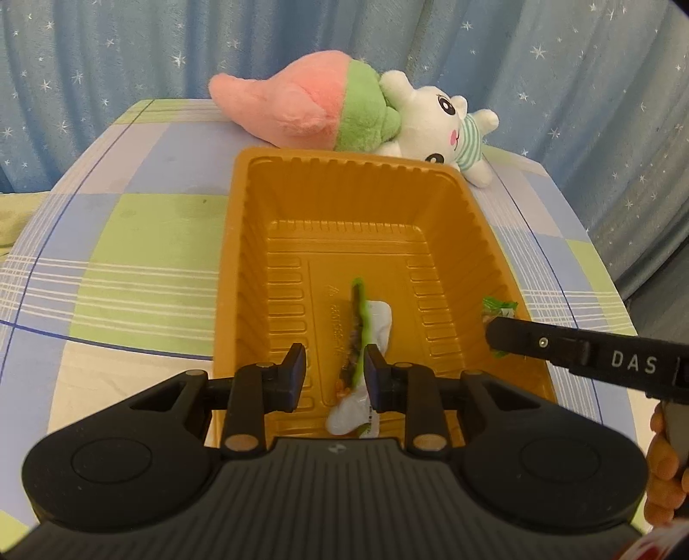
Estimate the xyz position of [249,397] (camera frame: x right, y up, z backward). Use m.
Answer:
(-0.023, -0.033, -0.079)

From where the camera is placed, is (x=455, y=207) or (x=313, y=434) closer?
(x=313, y=434)

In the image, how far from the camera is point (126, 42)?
37.7 cm

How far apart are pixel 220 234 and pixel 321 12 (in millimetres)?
477

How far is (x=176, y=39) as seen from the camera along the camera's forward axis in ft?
1.28

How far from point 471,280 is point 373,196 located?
0.12 m

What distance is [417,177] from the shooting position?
0.958 feet

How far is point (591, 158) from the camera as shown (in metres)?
0.61

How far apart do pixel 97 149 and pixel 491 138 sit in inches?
27.54

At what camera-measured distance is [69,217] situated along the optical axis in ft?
0.86

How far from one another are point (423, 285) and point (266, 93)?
263 mm

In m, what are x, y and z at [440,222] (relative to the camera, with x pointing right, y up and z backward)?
(0.102, 0.050, -0.302)

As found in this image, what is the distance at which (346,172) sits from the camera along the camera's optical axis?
27.9 centimetres

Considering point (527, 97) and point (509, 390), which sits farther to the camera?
point (527, 97)

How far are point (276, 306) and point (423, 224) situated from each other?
17.3 cm

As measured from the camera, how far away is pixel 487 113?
14.53 inches

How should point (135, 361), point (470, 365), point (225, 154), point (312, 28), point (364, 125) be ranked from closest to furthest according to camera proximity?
point (135, 361) < point (470, 365) < point (364, 125) < point (225, 154) < point (312, 28)

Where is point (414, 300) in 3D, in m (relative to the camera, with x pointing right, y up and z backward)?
(0.068, -0.024, -0.277)

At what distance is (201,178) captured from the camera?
0.33 metres

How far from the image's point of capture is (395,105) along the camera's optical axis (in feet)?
1.10

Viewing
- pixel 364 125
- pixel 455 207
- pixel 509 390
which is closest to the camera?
pixel 509 390

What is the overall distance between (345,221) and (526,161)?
1.505 feet

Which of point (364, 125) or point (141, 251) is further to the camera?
point (364, 125)
